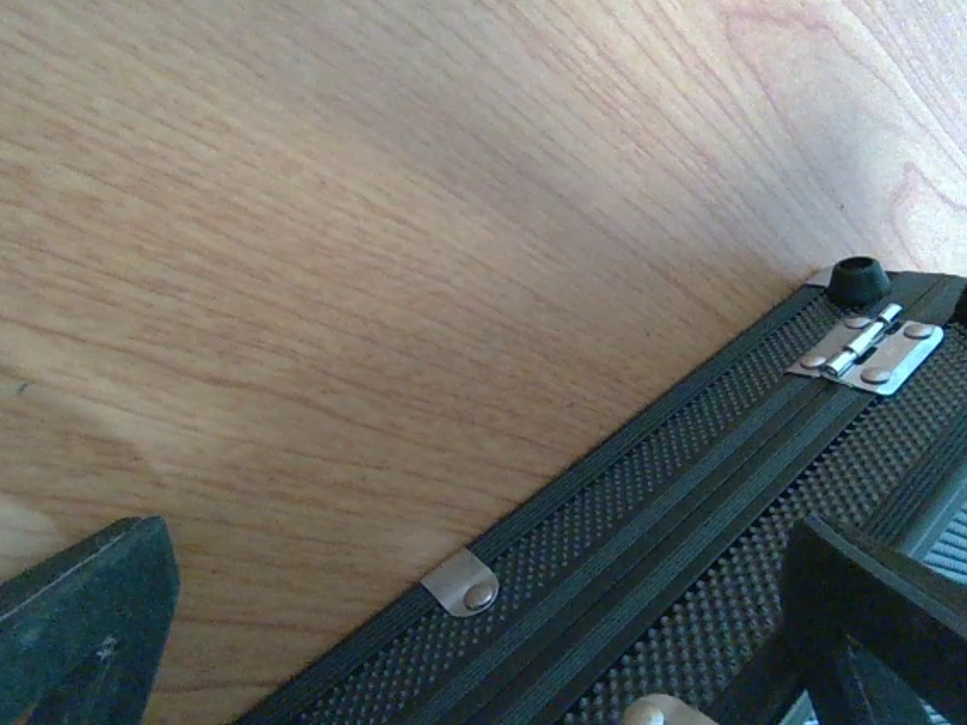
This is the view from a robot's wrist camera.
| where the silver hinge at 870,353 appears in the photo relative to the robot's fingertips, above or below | above |
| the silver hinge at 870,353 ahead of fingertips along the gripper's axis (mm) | 63 |
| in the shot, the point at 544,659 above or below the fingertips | below |
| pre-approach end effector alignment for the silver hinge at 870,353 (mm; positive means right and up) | [91, 0] |
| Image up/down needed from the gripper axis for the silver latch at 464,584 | down |
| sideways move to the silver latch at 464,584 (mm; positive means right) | -2 |
